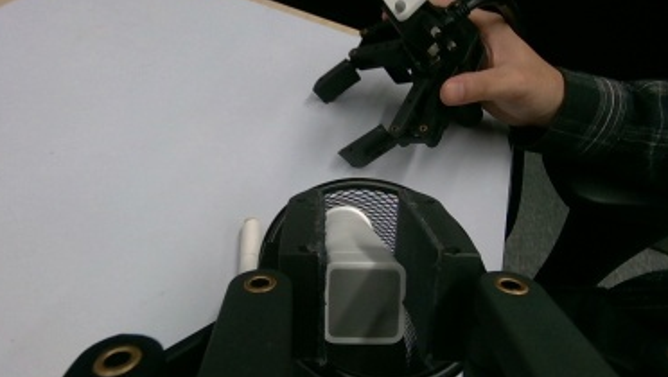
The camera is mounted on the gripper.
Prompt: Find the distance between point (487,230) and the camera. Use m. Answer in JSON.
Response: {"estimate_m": 0.298}

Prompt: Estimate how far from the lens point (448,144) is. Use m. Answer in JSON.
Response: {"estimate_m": 0.352}

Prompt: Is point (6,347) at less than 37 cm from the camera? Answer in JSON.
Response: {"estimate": true}

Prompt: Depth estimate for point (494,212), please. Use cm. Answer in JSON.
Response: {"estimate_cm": 31.1}

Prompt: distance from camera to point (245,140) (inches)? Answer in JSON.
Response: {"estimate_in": 12.5}

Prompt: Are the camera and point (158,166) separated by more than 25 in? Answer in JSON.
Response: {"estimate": false}

